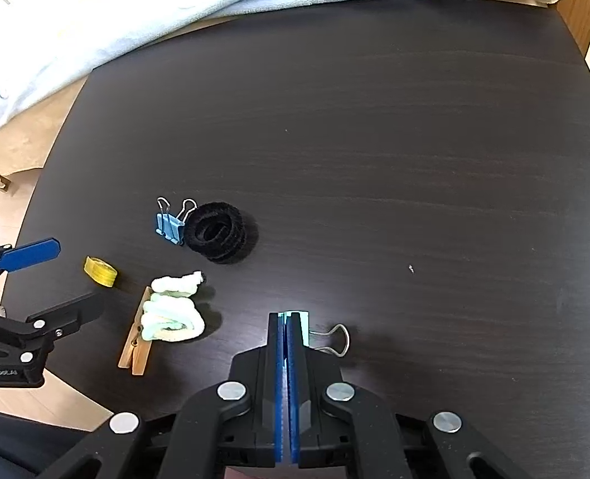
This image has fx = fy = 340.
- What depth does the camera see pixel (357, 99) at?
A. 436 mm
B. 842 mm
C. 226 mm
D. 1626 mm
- C.
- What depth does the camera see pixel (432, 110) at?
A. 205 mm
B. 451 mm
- A.
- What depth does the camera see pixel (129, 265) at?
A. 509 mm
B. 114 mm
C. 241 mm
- C.
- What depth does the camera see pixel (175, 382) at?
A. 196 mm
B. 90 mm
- A.
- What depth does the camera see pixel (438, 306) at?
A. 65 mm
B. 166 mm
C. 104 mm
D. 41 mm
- B.
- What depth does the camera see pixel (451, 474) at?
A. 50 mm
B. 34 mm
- A.
